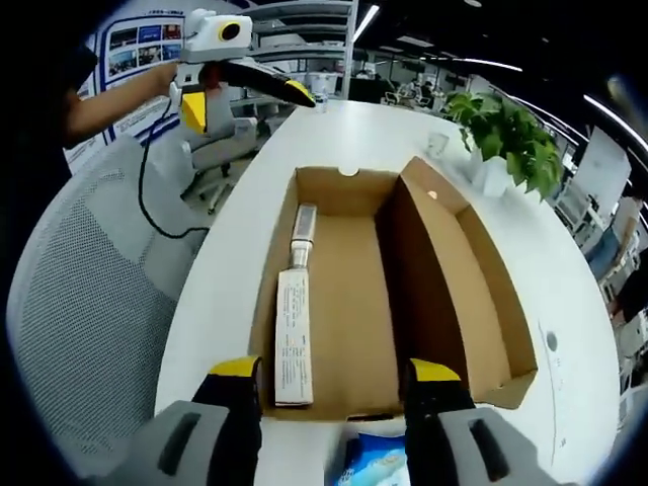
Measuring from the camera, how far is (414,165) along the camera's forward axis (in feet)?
0.912

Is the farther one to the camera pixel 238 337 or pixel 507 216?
pixel 507 216

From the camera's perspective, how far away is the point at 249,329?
22.1 centimetres

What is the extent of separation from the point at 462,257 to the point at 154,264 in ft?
1.378

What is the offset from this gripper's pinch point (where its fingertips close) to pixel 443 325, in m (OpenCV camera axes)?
(0.084, 0.001, 0.033)

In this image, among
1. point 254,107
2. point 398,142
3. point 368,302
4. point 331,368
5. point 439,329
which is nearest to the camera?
point 439,329

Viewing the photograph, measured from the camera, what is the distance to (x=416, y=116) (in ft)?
3.509

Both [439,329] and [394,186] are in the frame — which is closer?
[439,329]

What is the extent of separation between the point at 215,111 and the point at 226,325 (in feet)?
5.747

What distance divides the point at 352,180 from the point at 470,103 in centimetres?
45.5

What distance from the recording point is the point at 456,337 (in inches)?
5.61

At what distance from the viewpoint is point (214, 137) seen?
1351 mm

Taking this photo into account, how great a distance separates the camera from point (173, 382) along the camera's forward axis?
0.540 feet

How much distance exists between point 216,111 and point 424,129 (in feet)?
4.907

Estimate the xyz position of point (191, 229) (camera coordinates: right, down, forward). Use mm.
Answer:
(-227, -50, 288)

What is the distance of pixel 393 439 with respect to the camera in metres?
0.133

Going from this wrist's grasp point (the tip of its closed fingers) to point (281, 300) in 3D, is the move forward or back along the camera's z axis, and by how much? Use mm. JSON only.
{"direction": "forward", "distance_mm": 49}

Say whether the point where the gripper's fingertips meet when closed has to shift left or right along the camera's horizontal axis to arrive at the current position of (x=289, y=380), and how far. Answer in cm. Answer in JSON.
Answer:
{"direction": "left", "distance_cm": 4.3}

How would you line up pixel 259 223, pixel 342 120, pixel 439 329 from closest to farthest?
1. pixel 439 329
2. pixel 259 223
3. pixel 342 120

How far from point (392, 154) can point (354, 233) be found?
0.379 m

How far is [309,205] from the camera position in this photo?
1.040ft

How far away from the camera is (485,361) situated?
142 millimetres

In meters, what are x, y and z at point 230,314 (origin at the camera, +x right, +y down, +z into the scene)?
(-0.123, 0.065, 0.229)

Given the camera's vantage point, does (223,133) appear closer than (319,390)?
No

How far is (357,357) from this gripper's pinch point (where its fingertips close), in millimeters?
94

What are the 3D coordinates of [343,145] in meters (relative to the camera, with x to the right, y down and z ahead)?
(0.031, -0.337, 0.563)

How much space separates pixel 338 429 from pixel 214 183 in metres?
1.958
